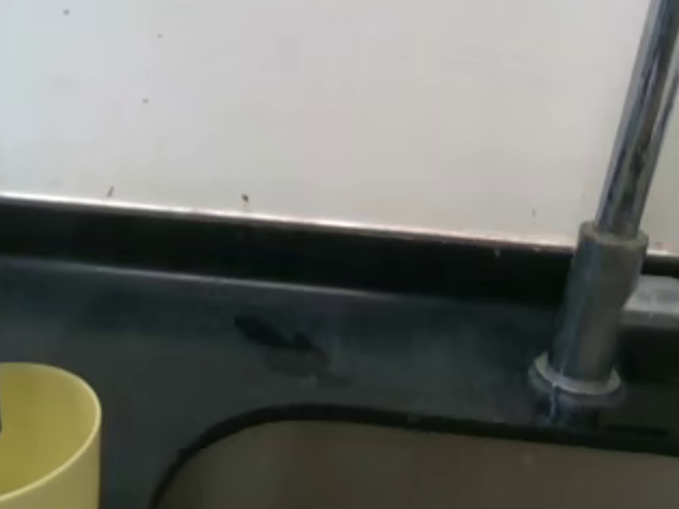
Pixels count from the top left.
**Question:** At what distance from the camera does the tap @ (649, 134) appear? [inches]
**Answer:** 14.4 in or so.

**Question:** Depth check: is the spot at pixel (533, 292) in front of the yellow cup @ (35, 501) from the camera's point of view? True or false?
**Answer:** false

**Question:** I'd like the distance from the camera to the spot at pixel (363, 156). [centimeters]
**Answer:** The spot at pixel (363, 156) sits about 49.5 cm away.

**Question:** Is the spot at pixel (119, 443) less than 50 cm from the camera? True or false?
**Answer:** true

